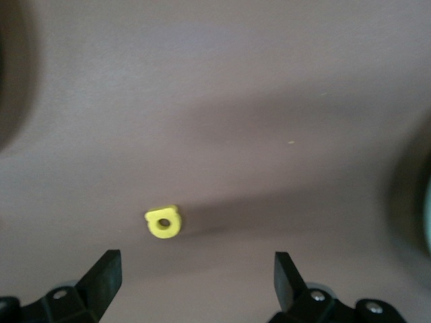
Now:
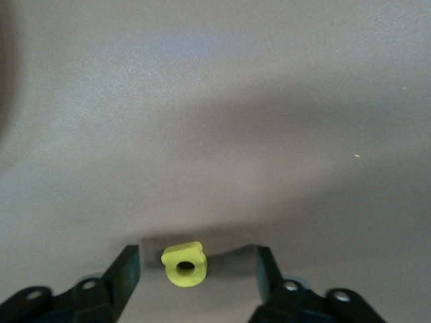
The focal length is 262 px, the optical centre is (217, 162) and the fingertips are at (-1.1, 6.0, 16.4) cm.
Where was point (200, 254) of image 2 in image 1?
[176, 214]
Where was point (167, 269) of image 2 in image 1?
[149, 224]
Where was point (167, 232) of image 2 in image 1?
[153, 198]
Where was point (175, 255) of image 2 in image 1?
[156, 214]
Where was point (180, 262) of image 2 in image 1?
[160, 219]
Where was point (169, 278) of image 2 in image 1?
[150, 231]
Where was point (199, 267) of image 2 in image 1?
[175, 223]
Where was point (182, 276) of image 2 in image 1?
[161, 229]
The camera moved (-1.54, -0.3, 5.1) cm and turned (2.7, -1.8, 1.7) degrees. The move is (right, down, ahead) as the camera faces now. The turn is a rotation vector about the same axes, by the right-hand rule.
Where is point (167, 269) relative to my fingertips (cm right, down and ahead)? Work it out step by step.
Match in image 1: (149, 224)
Lens distortion: small
Corrected for the turn = (149, 224) rotated by (-2.7, 1.8, -1.7) degrees = (159, 239)
Disparity in y = 239 − 269 = -30 px
Pixels from centre = 239 − 162 = 77 px
Depth = (focal length × move down − pixels from centre × move ahead) / disparity = (262 × (-0.3) − 77 × 5.1) / (-30) = (-78.6 − 392.7) / (-30) = -471.3 / (-30) = 15.7 cm
Right of the camera = (x − centre x) × depth / focal length = (167 − 217) × 15.7 / 262 = -3.0 cm
Down from the camera = (y − centre y) × depth / focal length = (269 − 162) × 15.7 / 262 = 6.4 cm
Offset = (right, down, depth) − fingertips = (-3.0, 6.4, 15.7) − (-1.1, 6.0, 16.4) = (-1.9, 0.4, -0.7) cm
Between the fingers? yes
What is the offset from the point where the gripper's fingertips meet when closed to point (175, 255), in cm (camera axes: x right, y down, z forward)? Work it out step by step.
Match in image 1: (156, 214)
Lens distortion: small
Corrected for the turn = (156, 214) rotated by (-2.7, 1.8, -1.7) degrees = (166, 228)
Disparity in y = 228 − 255 = -27 px
Pixels from centre = 228 − 162 = 66 px
Depth = (focal length × move down − pixels from centre × move ahead) / disparity = (262 × (-0.3) − 66 × 5.1) / (-27) = (-78.6 − 336.6) / (-27) = -415.2 / (-27) = 15.4 cm
Right of the camera = (x − centre x) × depth / focal length = (175 − 217) × 15.4 / 262 = -2.5 cm
Down from the camera = (y − centre y) × depth / focal length = (255 − 162) × 15.4 / 262 = 5.5 cm
Offset = (right, down, depth) − fingertips = (-2.5, 5.5, 15.4) − (-1.1, 6.0, 16.4) = (-1.4, -0.5, -1.0) cm
Between the fingers? yes
